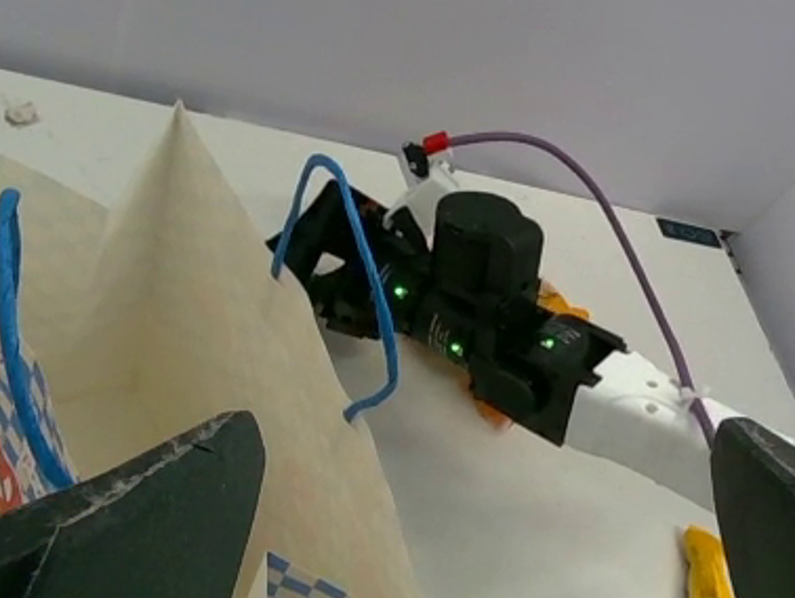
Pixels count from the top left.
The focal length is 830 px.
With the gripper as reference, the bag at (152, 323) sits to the left.
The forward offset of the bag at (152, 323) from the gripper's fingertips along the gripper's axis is nine inches.
